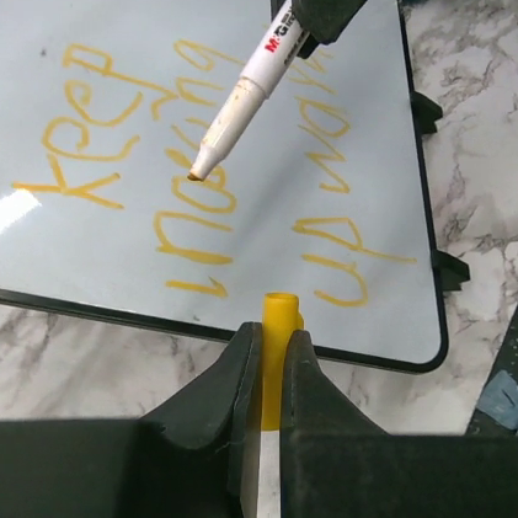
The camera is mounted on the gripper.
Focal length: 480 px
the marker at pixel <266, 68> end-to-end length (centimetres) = 5.0
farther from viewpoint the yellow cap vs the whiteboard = whiteboard
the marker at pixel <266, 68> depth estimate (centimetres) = 12.8
